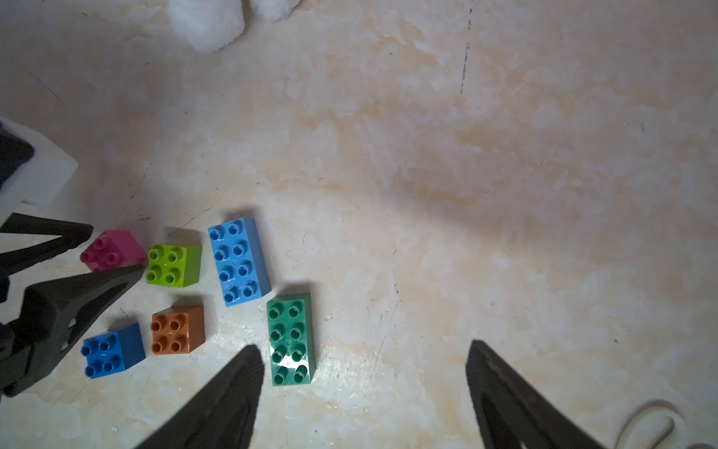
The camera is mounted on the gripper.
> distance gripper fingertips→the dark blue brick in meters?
The dark blue brick is 0.249 m away.
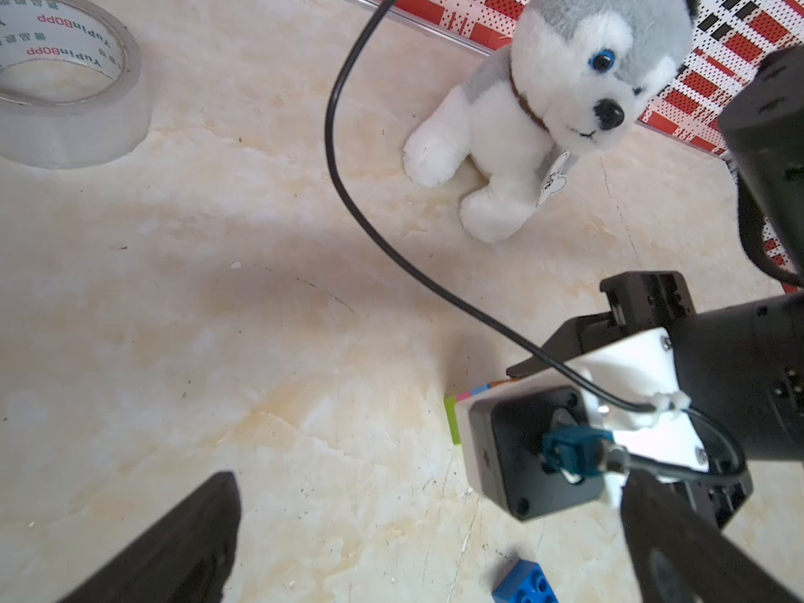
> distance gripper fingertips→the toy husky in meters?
The toy husky is 0.250 m away.
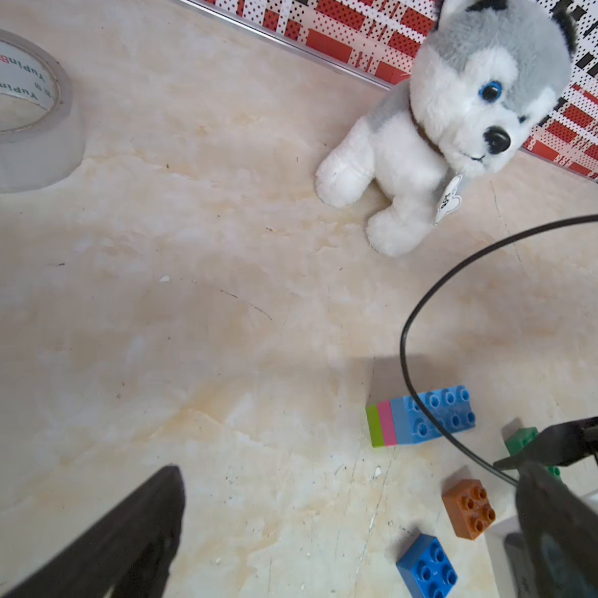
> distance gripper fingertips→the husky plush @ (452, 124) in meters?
The husky plush @ (452, 124) is 0.247 m away.
